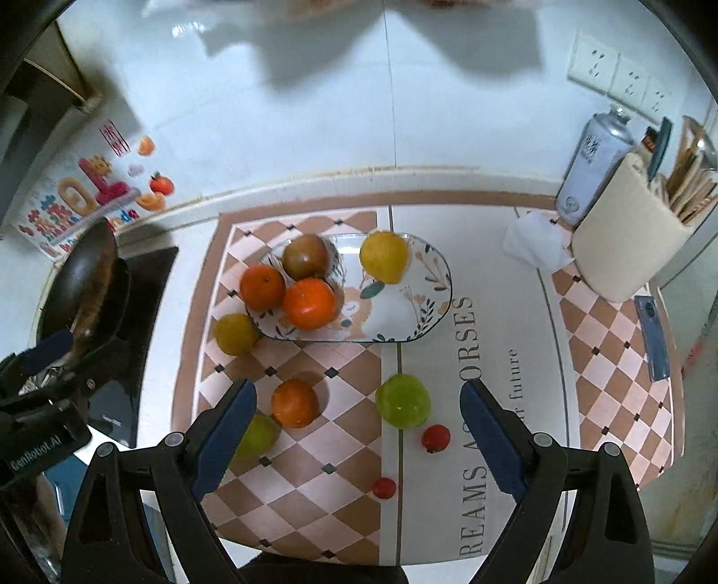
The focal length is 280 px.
estimated depth of the point at (477, 195): 434 millimeters
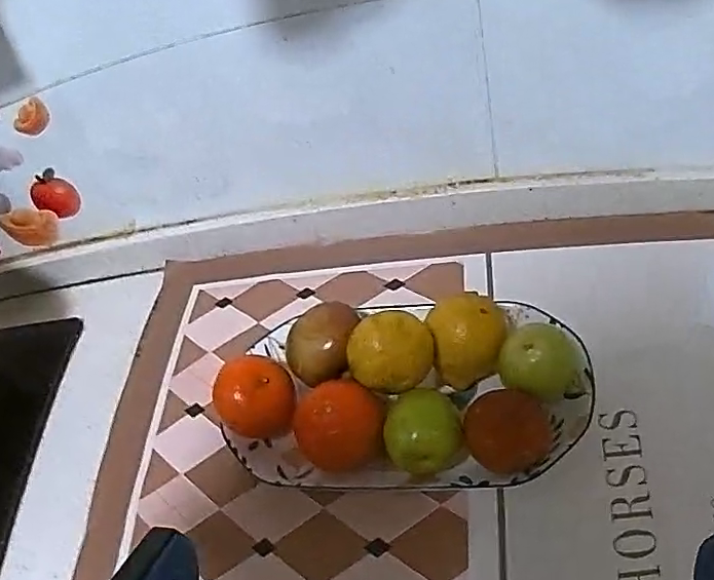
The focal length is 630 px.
estimated depth of the point at (285, 503): 443 millimeters
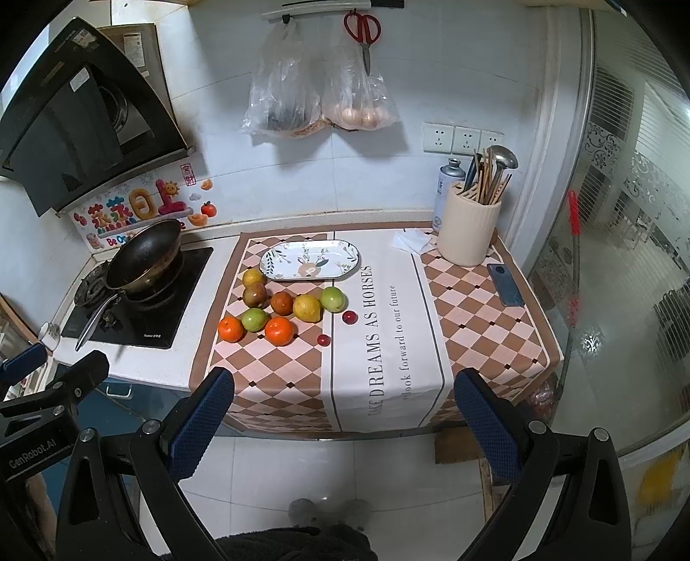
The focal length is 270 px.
estimated depth of the point at (384, 79): 520 millimeters
